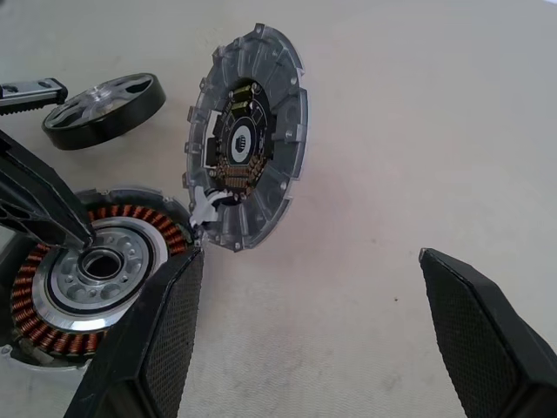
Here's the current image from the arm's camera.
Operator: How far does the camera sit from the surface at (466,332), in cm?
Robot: 7.4 cm or so.
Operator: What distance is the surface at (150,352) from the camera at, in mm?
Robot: 61 mm, roughly.
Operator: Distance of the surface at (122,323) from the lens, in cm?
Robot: Roughly 6.6 cm from the viewpoint.
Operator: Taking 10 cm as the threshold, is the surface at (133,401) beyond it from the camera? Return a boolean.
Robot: false
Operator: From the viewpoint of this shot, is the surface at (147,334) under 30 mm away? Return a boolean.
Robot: false
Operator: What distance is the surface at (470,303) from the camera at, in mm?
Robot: The camera is 71 mm from the surface at (470,303).
